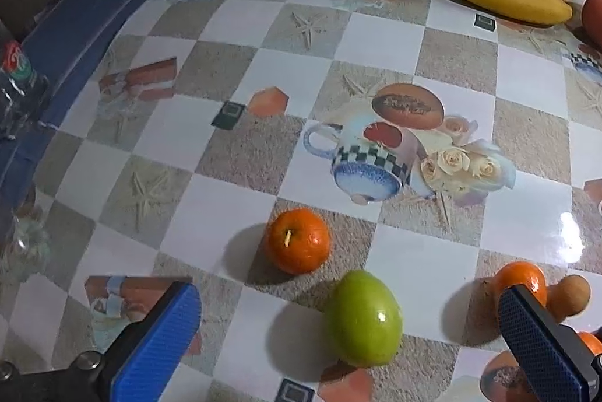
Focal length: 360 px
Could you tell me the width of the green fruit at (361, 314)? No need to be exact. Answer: 0.04 metres
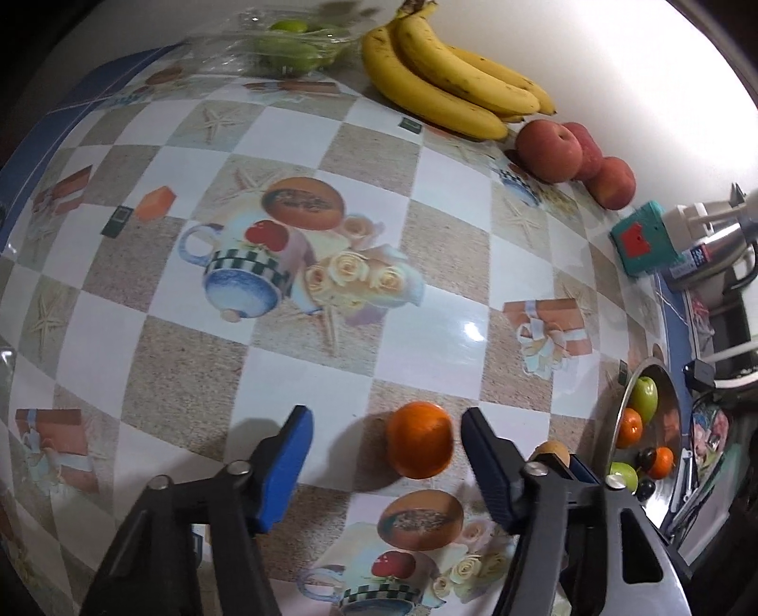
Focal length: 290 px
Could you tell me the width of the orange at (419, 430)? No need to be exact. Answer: 0.03 metres
